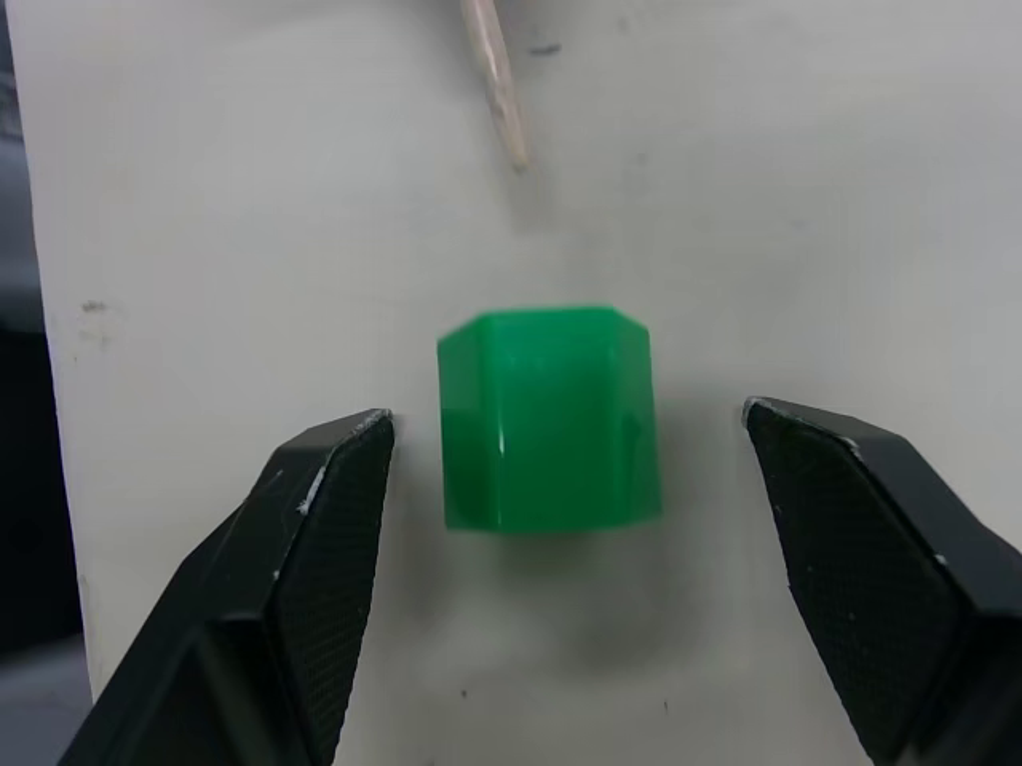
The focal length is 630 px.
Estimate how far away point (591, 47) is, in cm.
11.7
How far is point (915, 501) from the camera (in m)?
0.065
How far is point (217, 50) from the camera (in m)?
0.121
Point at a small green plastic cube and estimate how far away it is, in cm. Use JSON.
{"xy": [550, 417], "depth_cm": 8.1}
